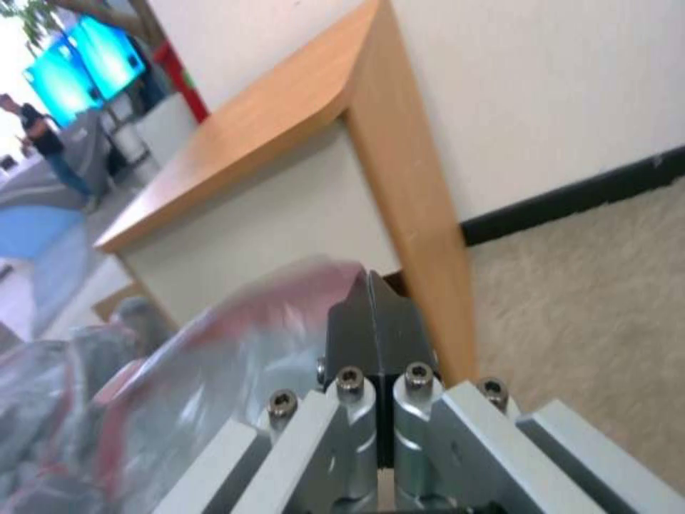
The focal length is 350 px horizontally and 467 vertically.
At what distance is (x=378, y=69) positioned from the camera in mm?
417

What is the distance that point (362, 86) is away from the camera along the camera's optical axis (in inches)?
13.80

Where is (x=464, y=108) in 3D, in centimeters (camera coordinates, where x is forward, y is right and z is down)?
(66.7, 23.2, -21.6)

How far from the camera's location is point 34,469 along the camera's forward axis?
820mm

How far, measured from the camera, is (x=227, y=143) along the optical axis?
0.42m

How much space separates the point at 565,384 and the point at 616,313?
0.13 metres

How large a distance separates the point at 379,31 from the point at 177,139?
836 millimetres

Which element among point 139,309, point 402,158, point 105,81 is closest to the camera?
point 402,158

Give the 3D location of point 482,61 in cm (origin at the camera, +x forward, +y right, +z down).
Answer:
(61.7, 24.7, -26.4)

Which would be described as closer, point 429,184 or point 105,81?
point 429,184

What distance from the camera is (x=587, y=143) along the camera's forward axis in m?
0.67

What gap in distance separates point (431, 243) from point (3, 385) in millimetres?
1092

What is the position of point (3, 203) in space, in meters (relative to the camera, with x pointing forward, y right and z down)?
(3.845, -3.819, -0.465)

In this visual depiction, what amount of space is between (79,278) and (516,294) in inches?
130.51

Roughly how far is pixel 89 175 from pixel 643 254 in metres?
5.34

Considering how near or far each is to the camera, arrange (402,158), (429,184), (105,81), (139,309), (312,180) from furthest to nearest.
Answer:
(105,81), (139,309), (429,184), (402,158), (312,180)

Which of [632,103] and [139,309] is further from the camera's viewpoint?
[139,309]

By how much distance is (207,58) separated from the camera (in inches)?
27.42

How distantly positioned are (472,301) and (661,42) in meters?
0.44

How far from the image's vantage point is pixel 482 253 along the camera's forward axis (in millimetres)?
775

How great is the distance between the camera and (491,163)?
718 millimetres

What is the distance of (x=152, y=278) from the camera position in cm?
48.2

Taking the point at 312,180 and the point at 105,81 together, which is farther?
the point at 105,81
